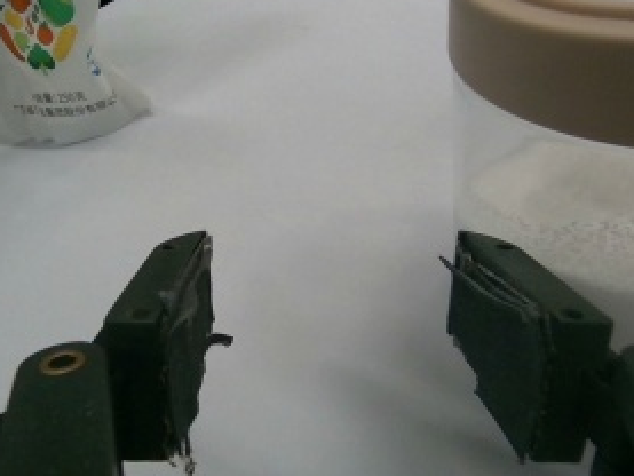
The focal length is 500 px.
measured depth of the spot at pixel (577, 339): 69 mm.
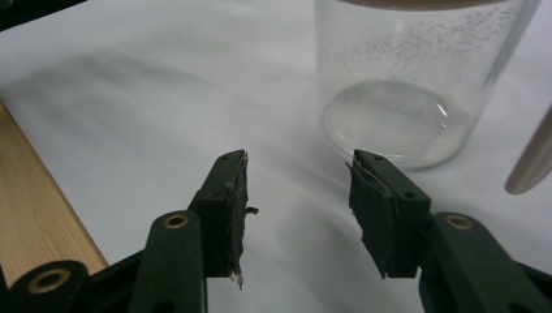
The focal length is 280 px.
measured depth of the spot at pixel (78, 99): 227 mm.
